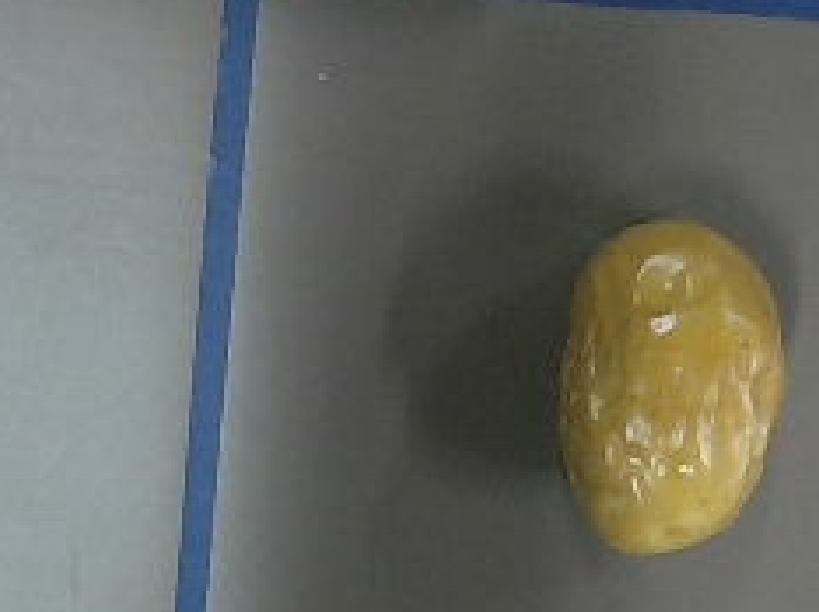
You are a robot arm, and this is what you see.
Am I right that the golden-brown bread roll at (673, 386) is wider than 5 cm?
Yes
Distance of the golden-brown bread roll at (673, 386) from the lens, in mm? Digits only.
433
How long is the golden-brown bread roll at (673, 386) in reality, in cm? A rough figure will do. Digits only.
9
